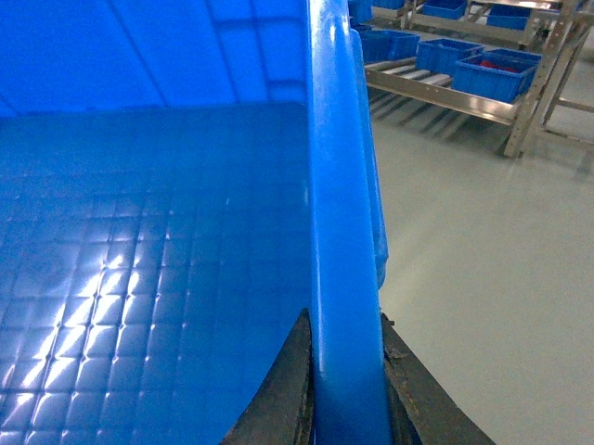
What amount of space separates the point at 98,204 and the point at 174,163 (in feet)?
0.218

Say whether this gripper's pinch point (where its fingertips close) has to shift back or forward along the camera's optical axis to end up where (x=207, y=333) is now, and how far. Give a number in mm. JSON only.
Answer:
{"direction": "forward", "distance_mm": 136}

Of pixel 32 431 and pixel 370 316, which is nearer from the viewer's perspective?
pixel 370 316

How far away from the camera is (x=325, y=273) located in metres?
0.089

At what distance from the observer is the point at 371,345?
8.0 cm

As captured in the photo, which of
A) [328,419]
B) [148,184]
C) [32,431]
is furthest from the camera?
[148,184]

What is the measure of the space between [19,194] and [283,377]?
32.8 cm

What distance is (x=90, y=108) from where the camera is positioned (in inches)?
12.82

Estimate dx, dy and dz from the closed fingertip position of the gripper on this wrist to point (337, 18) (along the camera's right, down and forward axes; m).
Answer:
(0.003, -0.100, 0.035)

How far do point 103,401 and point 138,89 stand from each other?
0.757ft

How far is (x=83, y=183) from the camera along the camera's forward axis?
299 mm

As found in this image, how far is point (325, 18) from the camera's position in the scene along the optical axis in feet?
0.447

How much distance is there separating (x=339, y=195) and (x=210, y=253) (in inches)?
7.09

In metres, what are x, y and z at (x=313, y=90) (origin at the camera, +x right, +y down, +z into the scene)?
(0.003, -0.044, 0.118)

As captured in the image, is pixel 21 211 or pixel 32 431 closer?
pixel 32 431

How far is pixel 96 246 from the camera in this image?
0.274 meters

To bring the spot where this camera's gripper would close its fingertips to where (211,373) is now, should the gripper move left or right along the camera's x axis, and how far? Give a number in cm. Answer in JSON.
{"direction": "left", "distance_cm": 6.6}

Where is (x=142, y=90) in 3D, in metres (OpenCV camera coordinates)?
(-0.130, -0.112, 0.300)

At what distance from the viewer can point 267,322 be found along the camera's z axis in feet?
0.780

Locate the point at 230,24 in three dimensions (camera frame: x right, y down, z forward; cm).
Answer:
(-4.9, -13.8, 24.9)

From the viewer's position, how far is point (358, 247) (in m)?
0.092

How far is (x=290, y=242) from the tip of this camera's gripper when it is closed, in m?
0.163

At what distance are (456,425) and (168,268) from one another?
0.229 m

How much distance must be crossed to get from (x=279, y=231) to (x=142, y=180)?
12.1 centimetres

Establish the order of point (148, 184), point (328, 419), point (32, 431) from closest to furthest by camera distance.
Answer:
point (328, 419)
point (32, 431)
point (148, 184)

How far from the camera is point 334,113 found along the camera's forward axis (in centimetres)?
10.9
